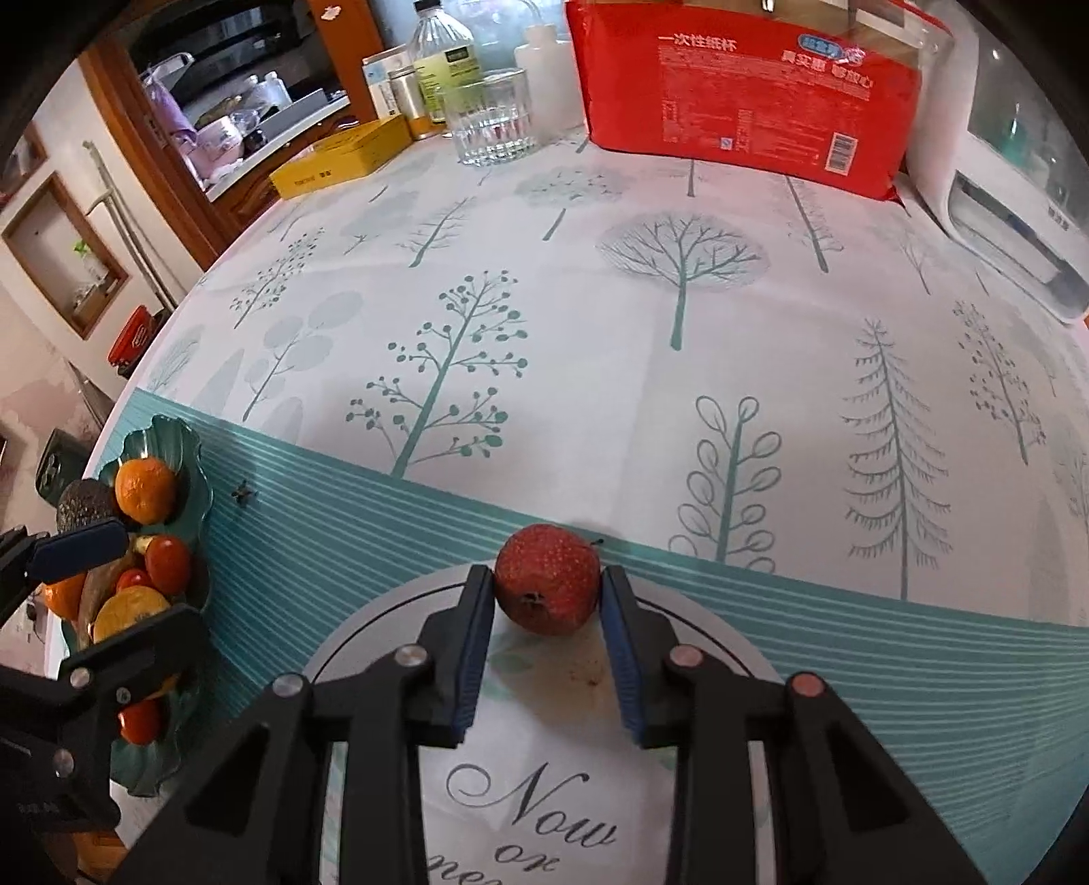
**If a divider is placed between the dark red round fruit located at (546, 570) and the stem located at (732, 471), on which side of it in the image does the stem located at (732, 471) end up, left or right? Format: JSON**
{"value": "right"}

**Would the right arm have the shorter reach to the stem located at (732, 471), if arms stood at the photo's left and right edges? Format: JSON**
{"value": "yes"}

